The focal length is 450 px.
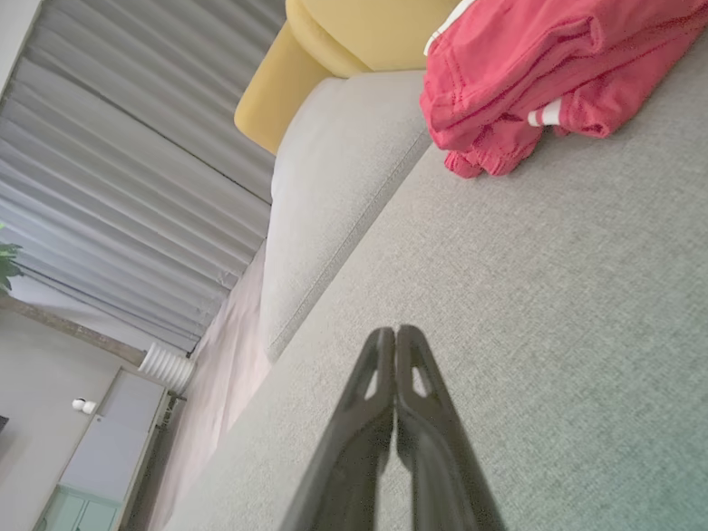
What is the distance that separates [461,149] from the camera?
261mm

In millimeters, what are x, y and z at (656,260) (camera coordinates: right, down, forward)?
(112, -2, 156)

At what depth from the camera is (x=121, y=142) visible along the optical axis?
12.146 ft

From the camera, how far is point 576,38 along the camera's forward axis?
195mm

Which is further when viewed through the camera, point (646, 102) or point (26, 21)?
point (26, 21)

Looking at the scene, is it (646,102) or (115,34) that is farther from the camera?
(115,34)

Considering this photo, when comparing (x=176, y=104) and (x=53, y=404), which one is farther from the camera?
(x=176, y=104)

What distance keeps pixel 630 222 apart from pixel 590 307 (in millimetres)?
39

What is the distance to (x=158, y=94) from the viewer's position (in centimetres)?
363.0

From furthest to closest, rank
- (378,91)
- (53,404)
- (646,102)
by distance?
(53,404) → (378,91) → (646,102)

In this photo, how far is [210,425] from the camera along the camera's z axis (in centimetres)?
230.0

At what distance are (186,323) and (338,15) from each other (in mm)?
3714

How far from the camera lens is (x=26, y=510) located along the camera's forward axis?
7.668ft

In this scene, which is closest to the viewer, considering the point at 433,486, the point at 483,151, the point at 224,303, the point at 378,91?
the point at 433,486

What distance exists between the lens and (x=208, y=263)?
4152mm

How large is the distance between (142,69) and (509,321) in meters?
4.014

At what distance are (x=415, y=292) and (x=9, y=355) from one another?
3.730 meters

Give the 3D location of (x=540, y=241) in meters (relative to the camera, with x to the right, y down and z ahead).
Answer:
(0.090, -0.012, 0.210)

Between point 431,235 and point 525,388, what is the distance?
151 mm

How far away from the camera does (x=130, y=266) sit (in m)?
4.045

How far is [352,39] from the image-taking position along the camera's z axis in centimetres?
131.5

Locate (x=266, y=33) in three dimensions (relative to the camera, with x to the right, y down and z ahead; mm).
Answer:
(-651, -1757, 3595)

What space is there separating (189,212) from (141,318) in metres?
1.109
